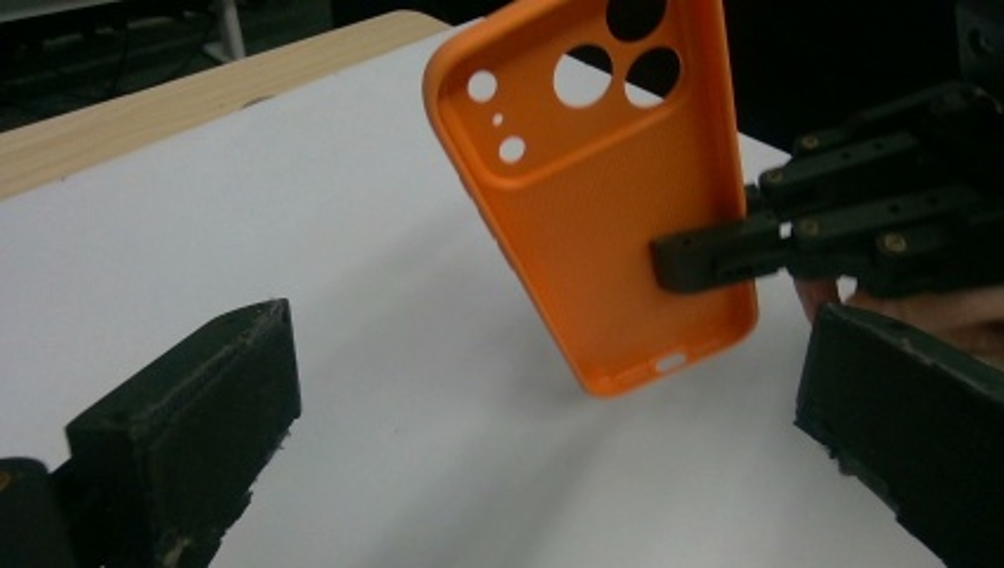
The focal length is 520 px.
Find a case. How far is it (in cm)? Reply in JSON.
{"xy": [593, 214], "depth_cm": 16.4}
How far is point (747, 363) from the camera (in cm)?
27.5
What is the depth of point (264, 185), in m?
0.31
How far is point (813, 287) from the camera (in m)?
0.19
